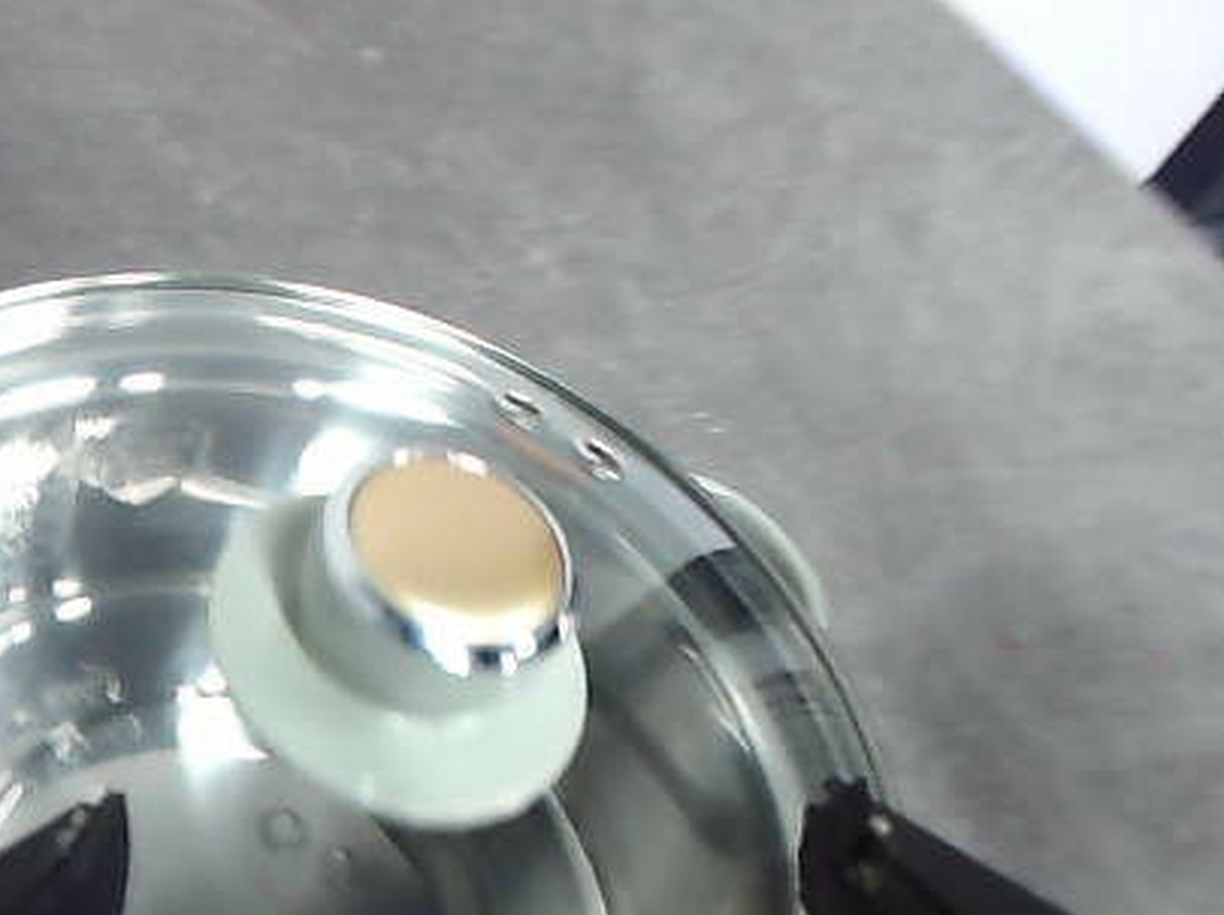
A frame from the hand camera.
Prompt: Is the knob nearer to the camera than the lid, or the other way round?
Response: knob

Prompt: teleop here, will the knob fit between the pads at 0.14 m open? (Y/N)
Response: Y

